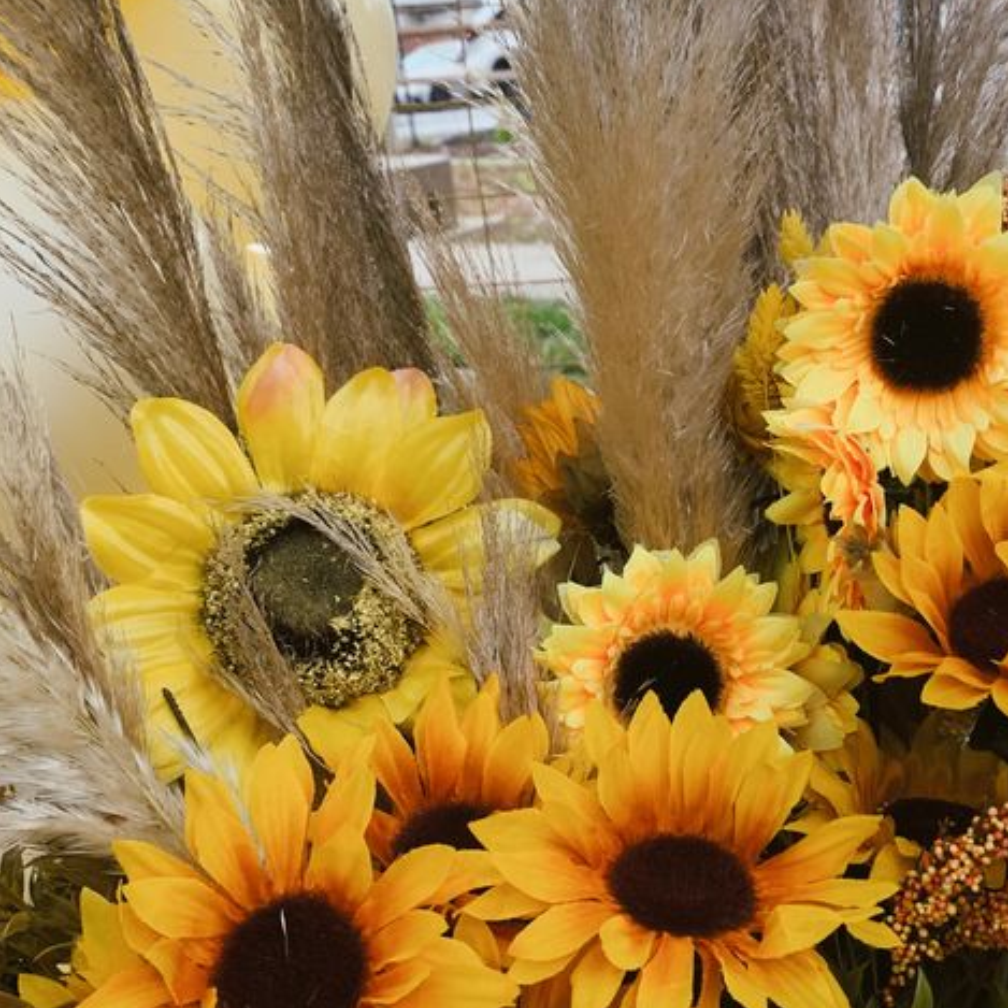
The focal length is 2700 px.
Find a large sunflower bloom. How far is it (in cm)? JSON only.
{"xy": [278, 983], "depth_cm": 84.6}
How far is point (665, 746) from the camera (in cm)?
87.6
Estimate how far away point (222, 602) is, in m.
0.95
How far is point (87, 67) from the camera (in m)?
0.92
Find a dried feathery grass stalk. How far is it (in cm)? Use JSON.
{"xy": [609, 99], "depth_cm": 89.7}
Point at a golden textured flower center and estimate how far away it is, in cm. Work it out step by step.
Pixel: (314, 596)
Edges: (211, 557), (422, 637)
Size in pixels = sqrt((422 - 211)^2 + (637 - 557)^2) = 226 px
Real size: about 8.0 cm
Depth = focal length * real size / size in pixels = 2700 * 8.0 / 226 = 95.6 cm
